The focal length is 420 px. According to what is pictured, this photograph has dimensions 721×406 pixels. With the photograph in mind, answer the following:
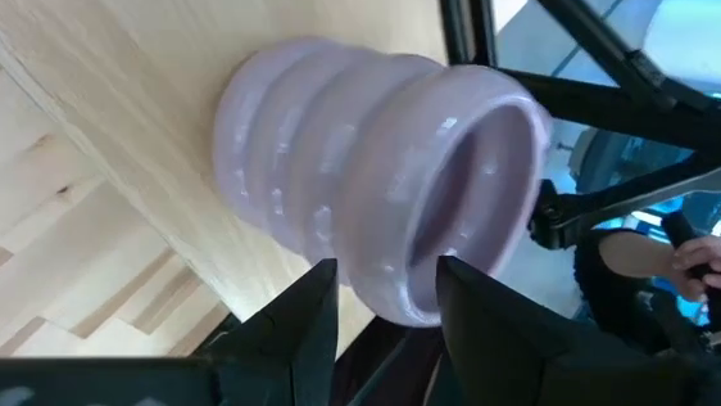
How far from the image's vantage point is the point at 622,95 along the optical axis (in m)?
0.40

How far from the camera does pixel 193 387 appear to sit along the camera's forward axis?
3.5cm

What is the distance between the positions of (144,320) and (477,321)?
1.140ft

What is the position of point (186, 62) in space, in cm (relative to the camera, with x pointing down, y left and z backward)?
(-5.3, 6.5, -15.3)

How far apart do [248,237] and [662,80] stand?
38.5 centimetres

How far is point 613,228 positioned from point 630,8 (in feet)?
11.35

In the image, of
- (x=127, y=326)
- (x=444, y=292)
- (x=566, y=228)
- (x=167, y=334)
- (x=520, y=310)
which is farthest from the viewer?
(x=566, y=228)

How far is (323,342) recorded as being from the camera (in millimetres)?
79

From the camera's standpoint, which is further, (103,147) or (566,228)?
(566,228)

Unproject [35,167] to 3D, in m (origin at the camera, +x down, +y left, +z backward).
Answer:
(-0.022, 0.204, -0.252)

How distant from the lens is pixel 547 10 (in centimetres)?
38.2

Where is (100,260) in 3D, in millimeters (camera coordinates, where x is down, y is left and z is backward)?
(43, 194, -302)

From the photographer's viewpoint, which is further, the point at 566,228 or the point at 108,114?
the point at 566,228

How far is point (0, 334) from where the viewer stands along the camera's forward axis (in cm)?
27.2

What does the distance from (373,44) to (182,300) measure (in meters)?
0.28

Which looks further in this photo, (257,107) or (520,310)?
(257,107)

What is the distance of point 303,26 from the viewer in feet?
0.60

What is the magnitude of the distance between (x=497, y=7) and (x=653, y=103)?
0.22 m

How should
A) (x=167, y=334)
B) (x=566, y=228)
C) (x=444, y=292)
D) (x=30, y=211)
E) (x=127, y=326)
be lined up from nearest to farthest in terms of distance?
(x=444, y=292) < (x=30, y=211) < (x=127, y=326) < (x=167, y=334) < (x=566, y=228)

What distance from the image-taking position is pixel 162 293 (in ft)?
1.15

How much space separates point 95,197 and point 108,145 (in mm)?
169

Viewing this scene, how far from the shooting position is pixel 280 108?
0.14m

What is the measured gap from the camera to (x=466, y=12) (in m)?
0.47
